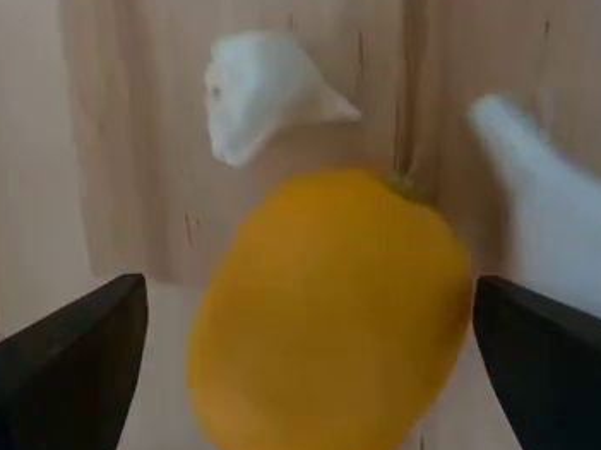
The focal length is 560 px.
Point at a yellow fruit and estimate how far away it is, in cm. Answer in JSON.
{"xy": [331, 322], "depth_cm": 10.9}
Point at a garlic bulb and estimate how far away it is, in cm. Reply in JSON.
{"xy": [271, 93], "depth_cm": 12.3}
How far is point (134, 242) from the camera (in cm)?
16.9
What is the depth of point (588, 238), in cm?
11.2
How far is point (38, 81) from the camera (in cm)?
16.1
